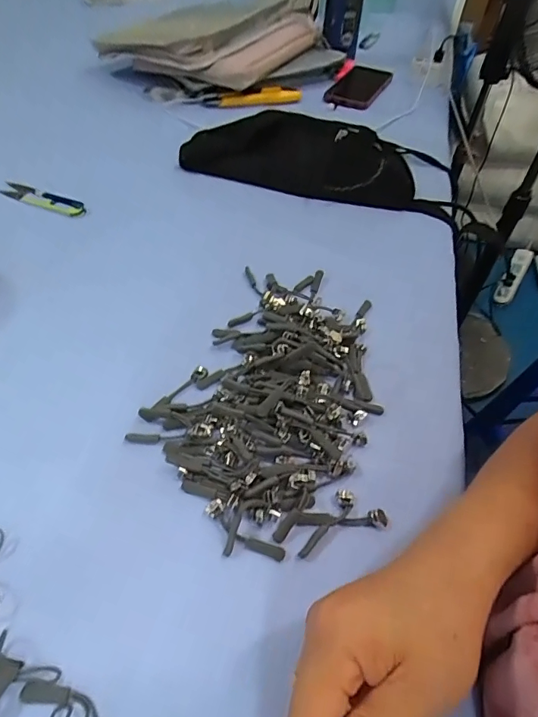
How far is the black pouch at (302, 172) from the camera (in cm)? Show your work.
Opposite edges: (187, 142), (459, 205)
True size ≈ 35.4 cm
Size in pixels = √((459 − 187)² + (205 − 142)²) = 279 px
Focal length ≈ 460 px
Depth = focal length × true size / size in pixels = 460 × 35.4 / 279 = 58.4 cm
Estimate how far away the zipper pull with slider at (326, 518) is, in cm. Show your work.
Opposite edges: (298, 518), (387, 518)
True size ≈ 6.0 cm
Size in pixels = 387 − 298 = 89 px
Depth = focal length × true size / size in pixels = 460 × 6.0 / 89 = 31.0 cm
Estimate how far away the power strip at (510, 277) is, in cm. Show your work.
Opposite edges: (526, 249), (498, 304)
True size ≈ 20.6 cm
Size in pixels = √((526 − 498)² + (304 − 249)²) = 62 px
Depth = focal length × true size / size in pixels = 460 × 20.6 / 62 = 152.8 cm
